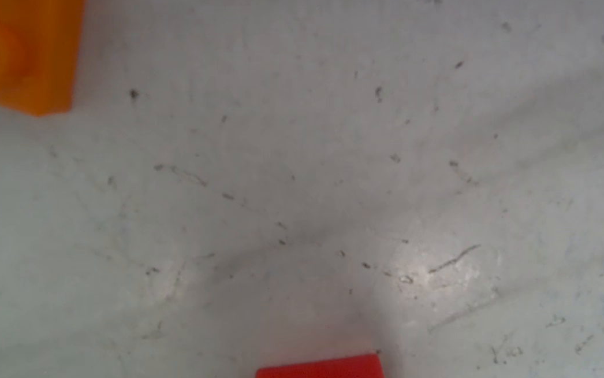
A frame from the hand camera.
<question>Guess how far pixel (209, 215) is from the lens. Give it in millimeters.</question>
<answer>86mm</answer>
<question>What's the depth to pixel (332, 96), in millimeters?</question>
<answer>81mm</answer>
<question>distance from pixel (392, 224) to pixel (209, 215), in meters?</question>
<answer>0.041m</answer>
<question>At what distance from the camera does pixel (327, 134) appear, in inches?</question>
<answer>3.3in</answer>
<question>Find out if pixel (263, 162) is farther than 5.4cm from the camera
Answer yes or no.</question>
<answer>yes</answer>
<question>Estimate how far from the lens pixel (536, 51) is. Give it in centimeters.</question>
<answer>8.0cm</answer>
